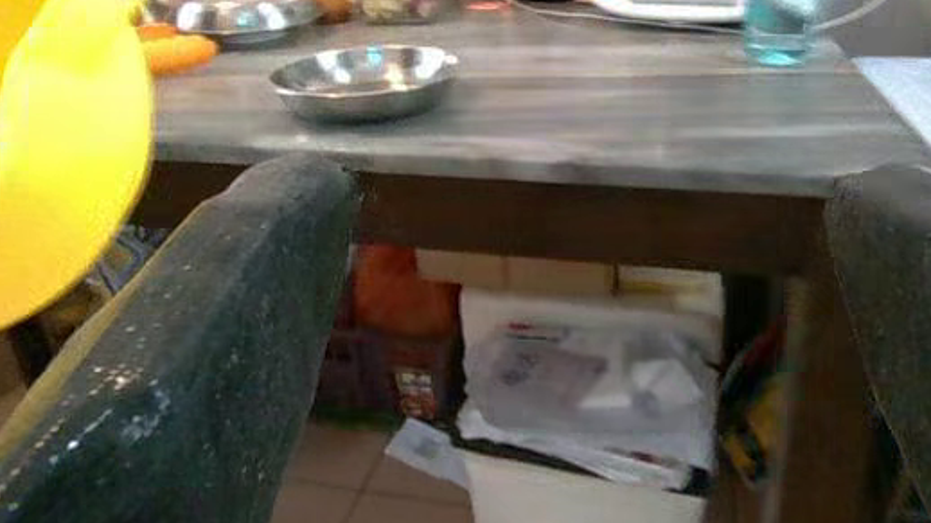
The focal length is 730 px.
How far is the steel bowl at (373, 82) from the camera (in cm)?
56.2
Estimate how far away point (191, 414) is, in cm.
5.9
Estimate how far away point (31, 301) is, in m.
0.167
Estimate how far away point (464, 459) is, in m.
0.939
